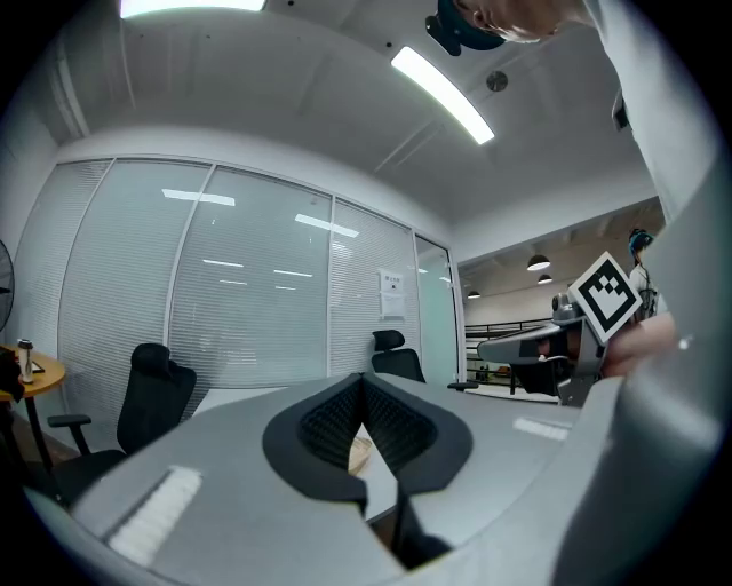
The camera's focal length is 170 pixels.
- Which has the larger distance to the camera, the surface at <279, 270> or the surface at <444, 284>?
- My answer is the surface at <444, 284>.
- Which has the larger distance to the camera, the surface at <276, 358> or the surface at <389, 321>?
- My answer is the surface at <389, 321>.
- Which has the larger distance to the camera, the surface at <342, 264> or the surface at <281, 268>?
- My answer is the surface at <342, 264>.
